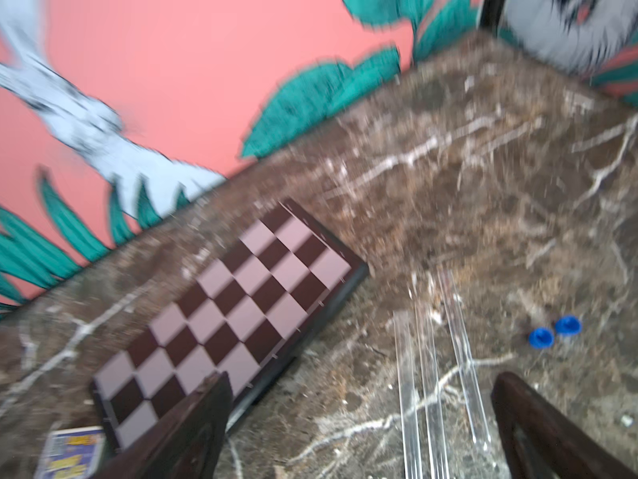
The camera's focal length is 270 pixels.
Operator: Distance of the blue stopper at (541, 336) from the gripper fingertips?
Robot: About 0.238 metres
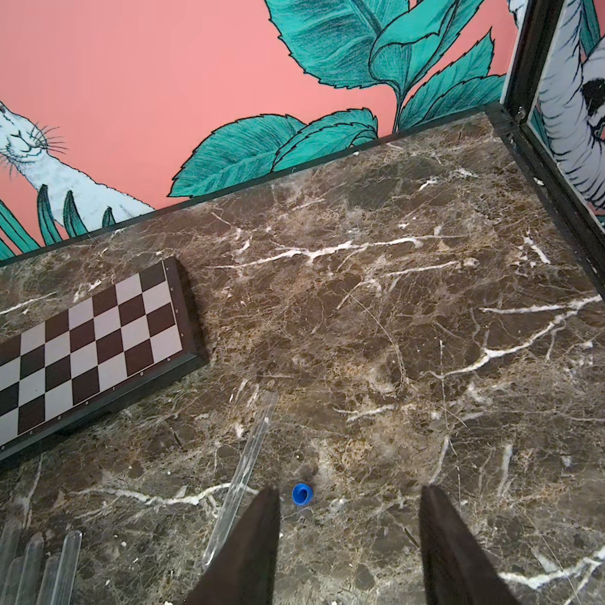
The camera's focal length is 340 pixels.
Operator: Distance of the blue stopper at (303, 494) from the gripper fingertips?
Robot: About 0.240 metres
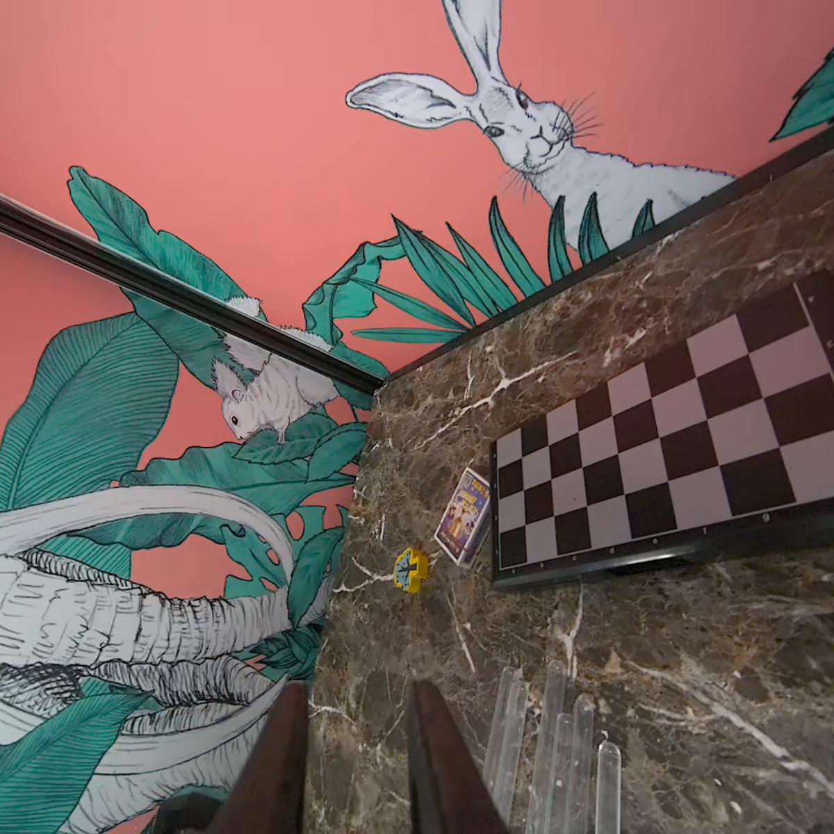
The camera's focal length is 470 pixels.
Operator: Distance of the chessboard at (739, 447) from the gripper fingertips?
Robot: About 0.310 metres
